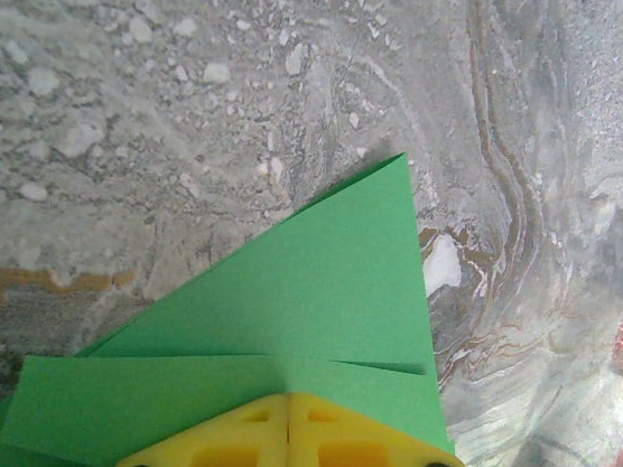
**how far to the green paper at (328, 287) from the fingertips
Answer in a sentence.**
The Euclidean distance from the gripper fingertips to the green paper at (328, 287) is 3.0 centimeters.

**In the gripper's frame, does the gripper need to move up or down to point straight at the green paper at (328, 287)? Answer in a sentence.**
In gripper coordinates, pointing straight at the green paper at (328, 287) requires the gripper to move up.

